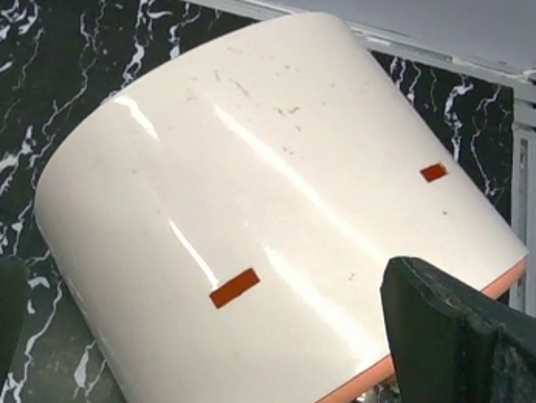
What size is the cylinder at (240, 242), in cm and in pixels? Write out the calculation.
Physical size ≈ 20.5 cm
Endpoints: (92, 331), (429, 129)
Apparent size = √((429 − 92)² + (331 − 129)²) = 393 px
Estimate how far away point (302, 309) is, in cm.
25.0
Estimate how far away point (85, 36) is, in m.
0.572
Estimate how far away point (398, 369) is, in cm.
13.6
